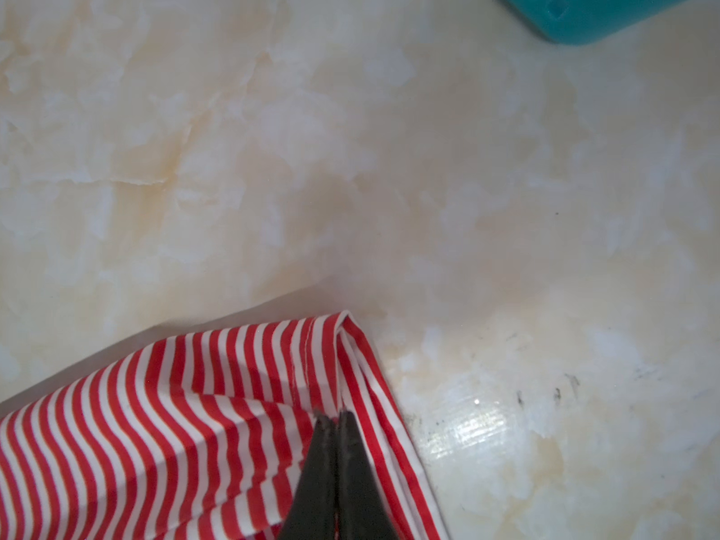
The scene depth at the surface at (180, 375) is 13 cm.
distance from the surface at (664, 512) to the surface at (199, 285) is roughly 21 cm
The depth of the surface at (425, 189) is 13 cm.
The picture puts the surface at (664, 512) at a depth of 14 cm.
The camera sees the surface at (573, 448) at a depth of 14 cm.
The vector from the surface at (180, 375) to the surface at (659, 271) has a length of 20 cm.
